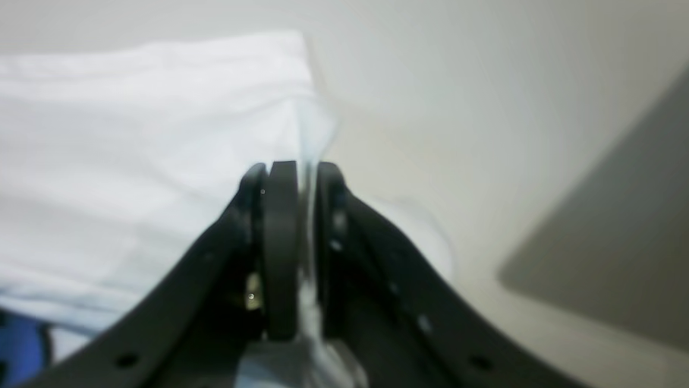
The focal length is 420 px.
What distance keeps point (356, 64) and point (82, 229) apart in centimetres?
13.9

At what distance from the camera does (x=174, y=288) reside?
0.238 feet

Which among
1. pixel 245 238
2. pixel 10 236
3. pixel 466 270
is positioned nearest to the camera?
pixel 245 238

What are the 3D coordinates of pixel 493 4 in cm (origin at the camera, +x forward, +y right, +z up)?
(23.1, 7.9, 10.1)

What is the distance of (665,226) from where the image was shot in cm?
22.7

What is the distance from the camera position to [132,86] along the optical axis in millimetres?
164

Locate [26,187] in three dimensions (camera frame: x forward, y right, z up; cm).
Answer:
(14.9, -11.8, 0.3)

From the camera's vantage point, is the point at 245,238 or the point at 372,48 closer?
the point at 245,238

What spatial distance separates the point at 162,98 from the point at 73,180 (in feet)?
0.151

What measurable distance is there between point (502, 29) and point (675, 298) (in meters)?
0.167

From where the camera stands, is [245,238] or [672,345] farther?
[672,345]

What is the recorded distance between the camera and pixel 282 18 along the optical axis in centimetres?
20.0

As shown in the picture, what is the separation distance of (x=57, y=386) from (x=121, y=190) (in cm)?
12.0

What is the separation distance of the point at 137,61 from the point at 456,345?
16.7 cm

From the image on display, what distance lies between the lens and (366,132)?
199mm

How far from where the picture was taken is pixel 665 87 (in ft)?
0.801

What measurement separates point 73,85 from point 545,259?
8.75 inches

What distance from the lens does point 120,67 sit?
16.6 centimetres

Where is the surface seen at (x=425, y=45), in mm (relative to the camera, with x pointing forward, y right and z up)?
(216, 40, 75)

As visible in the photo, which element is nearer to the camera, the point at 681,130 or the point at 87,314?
the point at 87,314

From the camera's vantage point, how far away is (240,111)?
6.69 inches

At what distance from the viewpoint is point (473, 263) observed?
0.650ft

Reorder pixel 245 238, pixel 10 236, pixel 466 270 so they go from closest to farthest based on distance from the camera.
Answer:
pixel 245 238
pixel 10 236
pixel 466 270
